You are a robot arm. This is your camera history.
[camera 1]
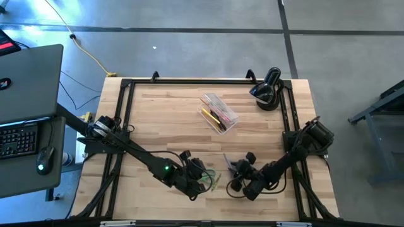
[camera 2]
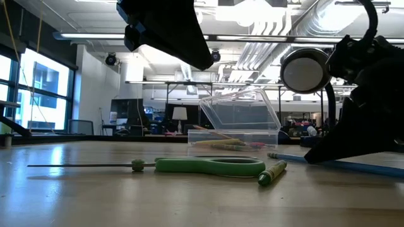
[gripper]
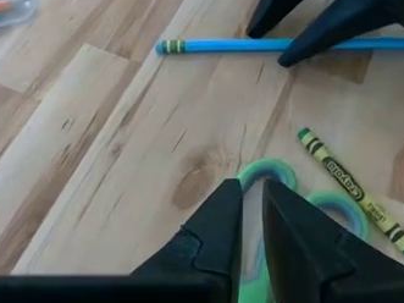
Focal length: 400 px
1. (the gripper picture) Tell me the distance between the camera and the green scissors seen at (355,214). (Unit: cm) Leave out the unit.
20.2
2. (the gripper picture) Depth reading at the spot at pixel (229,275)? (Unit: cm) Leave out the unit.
6.4
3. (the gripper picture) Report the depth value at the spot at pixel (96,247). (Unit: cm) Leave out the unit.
21.0
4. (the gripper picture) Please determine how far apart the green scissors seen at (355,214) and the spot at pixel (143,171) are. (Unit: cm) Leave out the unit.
11.6
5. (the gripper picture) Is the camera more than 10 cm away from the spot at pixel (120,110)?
yes
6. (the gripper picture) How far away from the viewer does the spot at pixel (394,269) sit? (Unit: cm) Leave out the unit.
6.0
